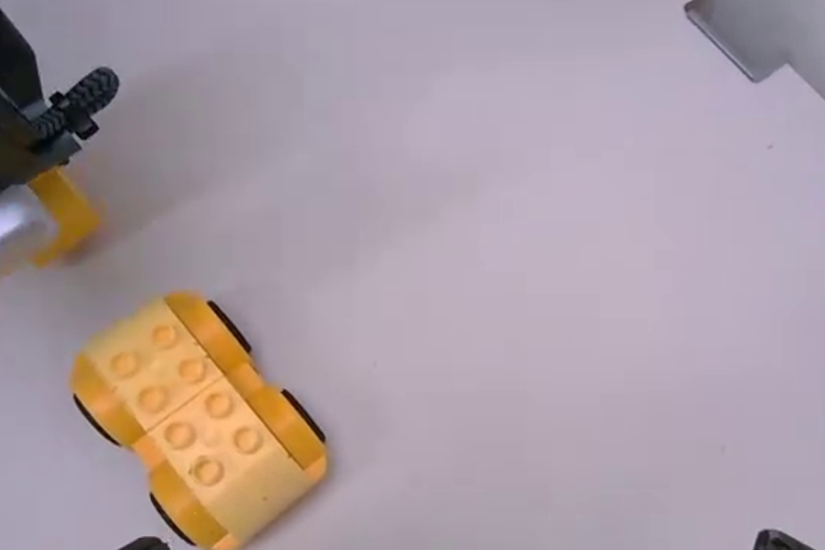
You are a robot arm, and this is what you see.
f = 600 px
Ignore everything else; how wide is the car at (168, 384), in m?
0.051 m wide.
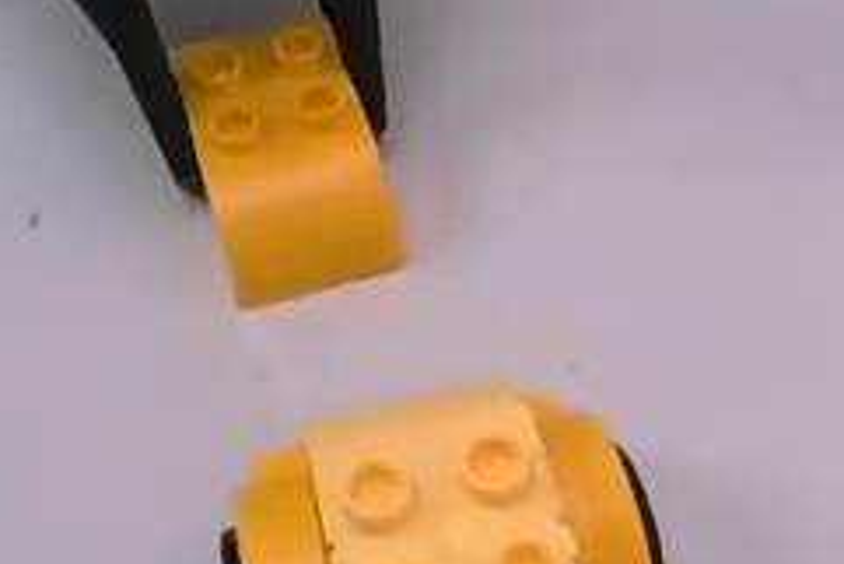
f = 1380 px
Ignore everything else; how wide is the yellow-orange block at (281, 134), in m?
0.031 m wide.
